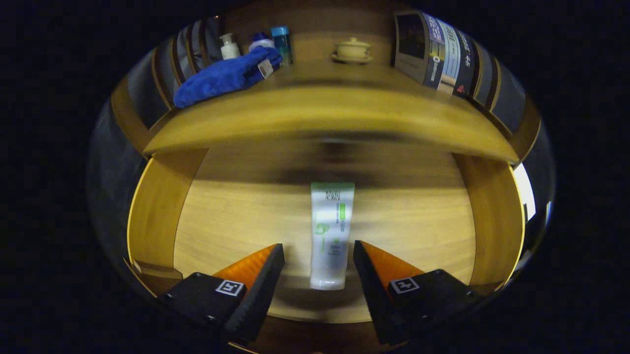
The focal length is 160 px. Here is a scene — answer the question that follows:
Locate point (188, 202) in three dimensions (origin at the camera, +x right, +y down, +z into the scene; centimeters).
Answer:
(-23.0, 3.8, 21.3)

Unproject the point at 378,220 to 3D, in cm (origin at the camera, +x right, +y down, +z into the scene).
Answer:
(7.7, 5.4, 19.3)

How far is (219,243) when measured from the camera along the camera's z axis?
0.184 m

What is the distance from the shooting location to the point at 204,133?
142mm

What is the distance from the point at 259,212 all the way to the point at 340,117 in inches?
6.57

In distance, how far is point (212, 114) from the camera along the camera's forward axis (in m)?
0.163

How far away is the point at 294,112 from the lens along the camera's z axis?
0.454 feet

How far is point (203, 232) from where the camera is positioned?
0.625ft

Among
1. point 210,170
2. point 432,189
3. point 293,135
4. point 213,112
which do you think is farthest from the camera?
point 210,170

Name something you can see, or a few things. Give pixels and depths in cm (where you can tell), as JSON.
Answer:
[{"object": "tag", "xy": [266, 68], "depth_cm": 19.6}, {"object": "tube", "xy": [332, 231]}, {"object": "blue cloth", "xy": [223, 75]}]

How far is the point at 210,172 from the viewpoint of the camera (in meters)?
0.236

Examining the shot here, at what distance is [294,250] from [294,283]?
0.051 metres

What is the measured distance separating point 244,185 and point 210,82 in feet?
0.668

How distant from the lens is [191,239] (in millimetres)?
185

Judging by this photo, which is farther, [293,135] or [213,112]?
[213,112]

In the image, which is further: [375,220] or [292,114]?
[375,220]

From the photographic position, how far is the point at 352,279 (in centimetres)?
16.0

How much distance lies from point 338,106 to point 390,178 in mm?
138
